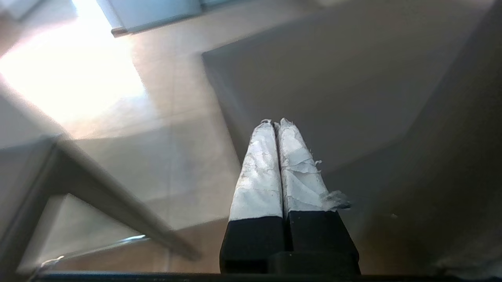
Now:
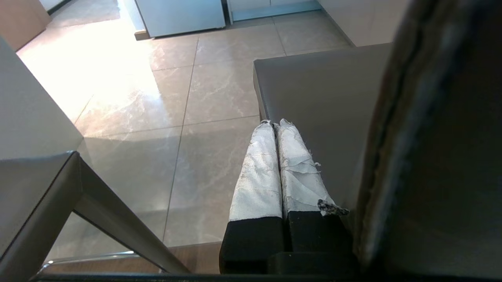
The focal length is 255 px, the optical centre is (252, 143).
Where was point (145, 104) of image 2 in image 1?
[132, 100]
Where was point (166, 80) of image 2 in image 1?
[149, 74]
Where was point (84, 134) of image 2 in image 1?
[76, 137]
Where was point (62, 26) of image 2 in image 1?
[35, 32]
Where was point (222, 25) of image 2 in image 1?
[198, 11]
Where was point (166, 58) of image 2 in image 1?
[147, 51]
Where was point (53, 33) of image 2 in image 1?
[26, 40]
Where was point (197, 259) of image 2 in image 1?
[201, 236]
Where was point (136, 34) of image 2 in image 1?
[113, 31]
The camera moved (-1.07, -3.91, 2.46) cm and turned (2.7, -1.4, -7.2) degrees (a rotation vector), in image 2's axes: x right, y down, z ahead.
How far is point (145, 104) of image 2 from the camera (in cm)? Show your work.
Same point in image 1: (132, 100)
Lens distortion: small
With the camera's turn undone = (132, 100) rotated by (-2.7, 1.4, 7.2) degrees = (146, 99)
Disparity in y = 99 - 104 = -5 px, too small to triangulate
Estimated depth ≈ 148.0 cm
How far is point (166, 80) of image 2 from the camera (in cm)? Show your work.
Same point in image 1: (149, 74)
Lens distortion: small
With the camera's turn undone = (149, 74) rotated by (-2.7, 1.4, 7.2) degrees = (166, 76)
Disparity in y = 76 - 80 = -4 px, too small to triangulate
Estimated depth ≈ 164.6 cm
